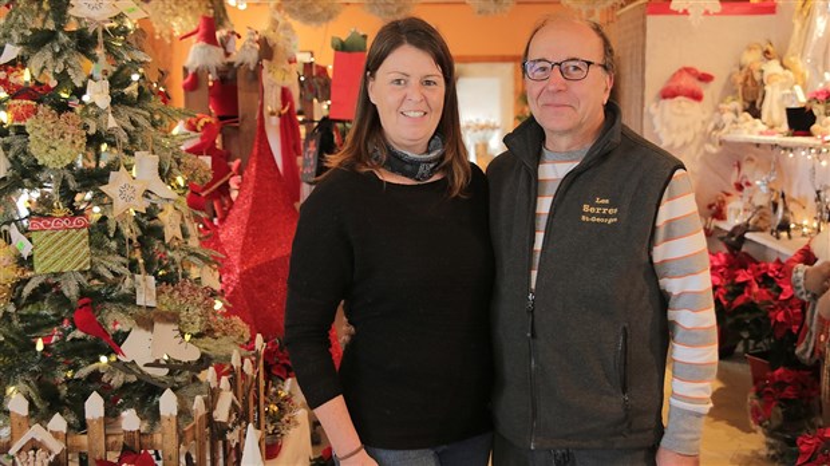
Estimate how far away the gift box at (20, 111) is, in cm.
218.6
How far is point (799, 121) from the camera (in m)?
4.27
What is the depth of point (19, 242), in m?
2.19
